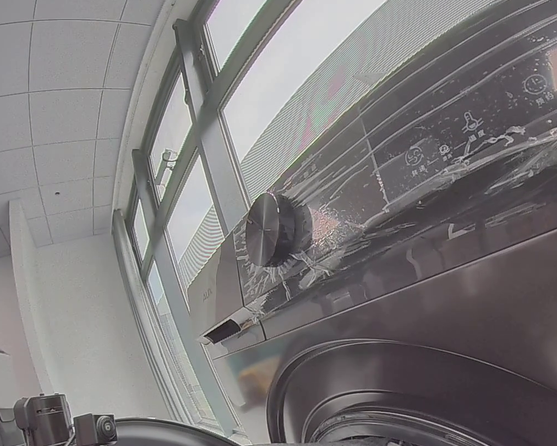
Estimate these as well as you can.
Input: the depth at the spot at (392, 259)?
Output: 15.5 cm
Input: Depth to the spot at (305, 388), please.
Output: 25.2 cm
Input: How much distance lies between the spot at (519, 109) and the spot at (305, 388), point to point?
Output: 27.9 cm
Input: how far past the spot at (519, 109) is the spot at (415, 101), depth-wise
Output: 4.8 cm
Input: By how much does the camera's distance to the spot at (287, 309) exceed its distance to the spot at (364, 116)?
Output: 6.5 cm
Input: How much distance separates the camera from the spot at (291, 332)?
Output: 24.4 cm
